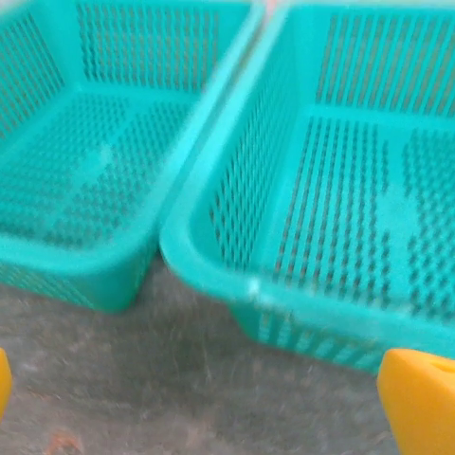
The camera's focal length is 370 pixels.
Prompt: Teleop check — nudging the hand 0.089m forward, would it still be short of the green perforated plastic basket @ 333,212? True or false?
Response: true

Prompt: Relative to my fingertips, how far to the side is the green perforated plastic basket @ 333,212? Roughly is fine. Answer in a sentence.
Response: To be in line with the green perforated plastic basket @ 333,212, the fingertips should slide 0.11m to the right.

